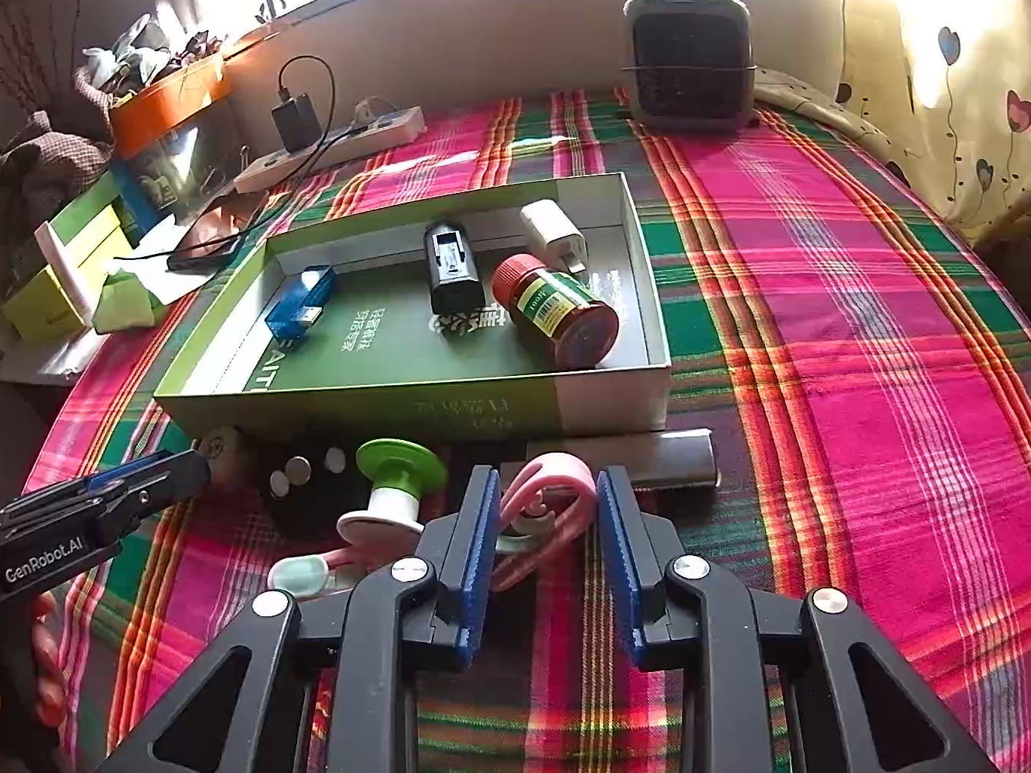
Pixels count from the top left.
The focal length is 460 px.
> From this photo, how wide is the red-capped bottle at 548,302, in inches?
1 inch
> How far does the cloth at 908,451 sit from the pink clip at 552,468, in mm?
143 millimeters
